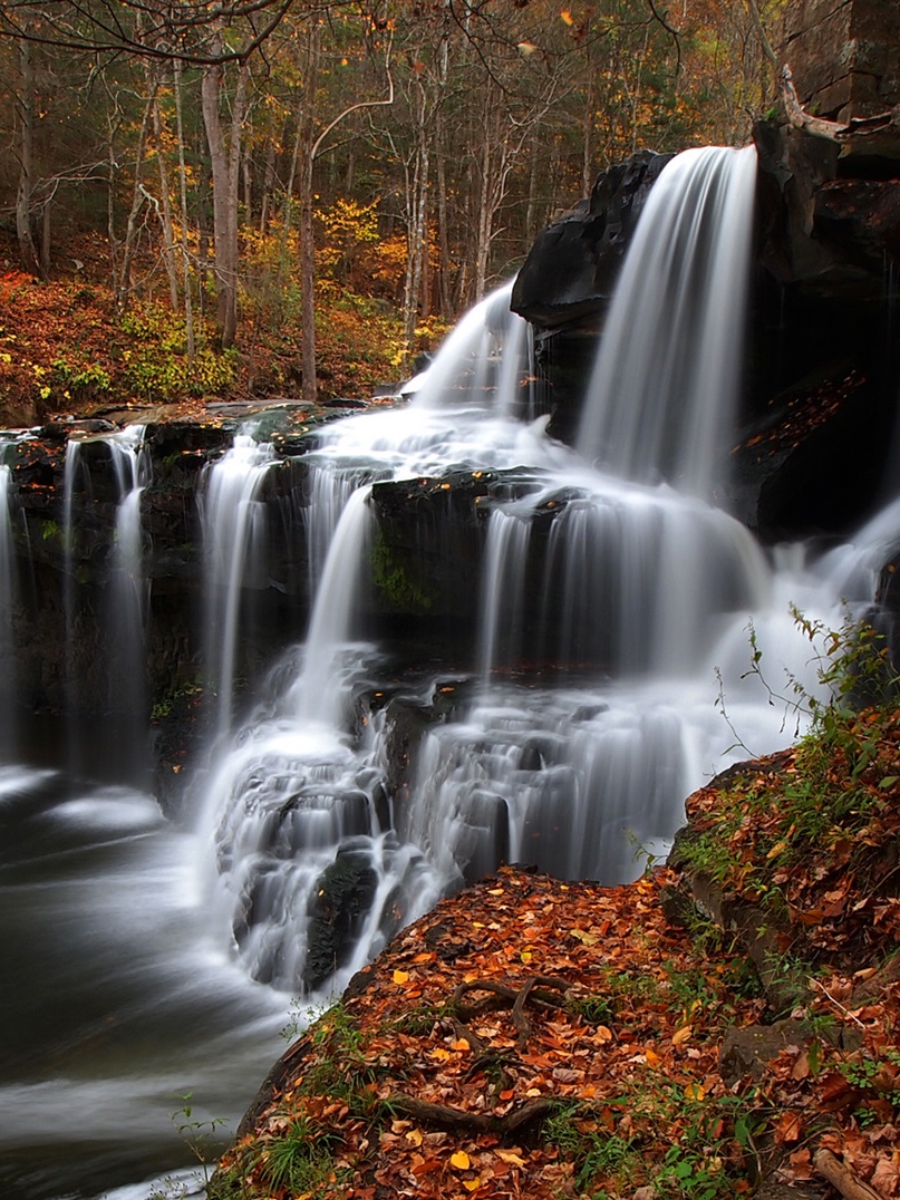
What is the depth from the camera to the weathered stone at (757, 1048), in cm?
350.6
